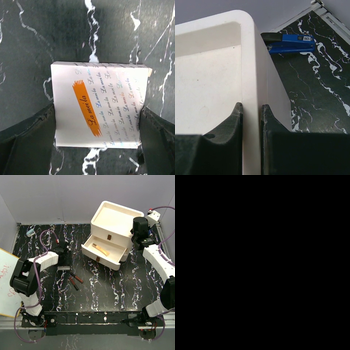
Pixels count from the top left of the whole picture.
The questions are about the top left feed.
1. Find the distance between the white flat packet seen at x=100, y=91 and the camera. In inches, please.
5.0
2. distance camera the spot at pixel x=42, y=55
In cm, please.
14.2
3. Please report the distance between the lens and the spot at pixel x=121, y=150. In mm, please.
171
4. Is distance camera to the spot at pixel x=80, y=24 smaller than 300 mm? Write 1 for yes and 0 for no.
1
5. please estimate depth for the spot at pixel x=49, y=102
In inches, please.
6.2
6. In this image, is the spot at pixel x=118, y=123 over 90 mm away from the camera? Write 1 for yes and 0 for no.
1
